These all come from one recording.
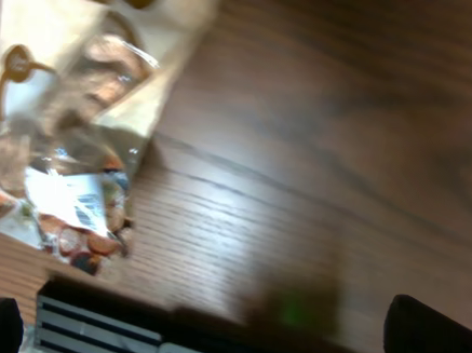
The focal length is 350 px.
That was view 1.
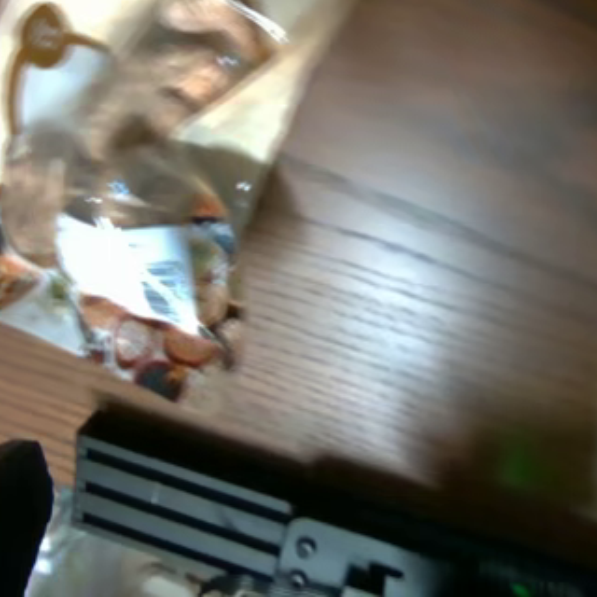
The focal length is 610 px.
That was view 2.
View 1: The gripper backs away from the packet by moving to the right.
